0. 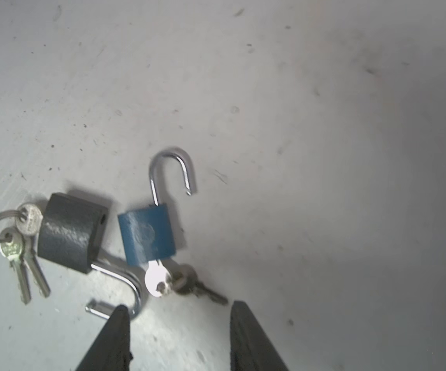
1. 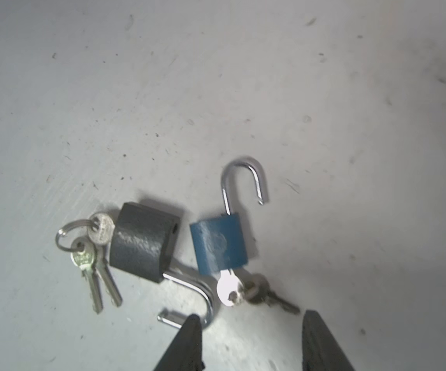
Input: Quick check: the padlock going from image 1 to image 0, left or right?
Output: Left
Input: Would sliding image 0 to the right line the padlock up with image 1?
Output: Yes
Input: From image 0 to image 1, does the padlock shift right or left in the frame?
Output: Right
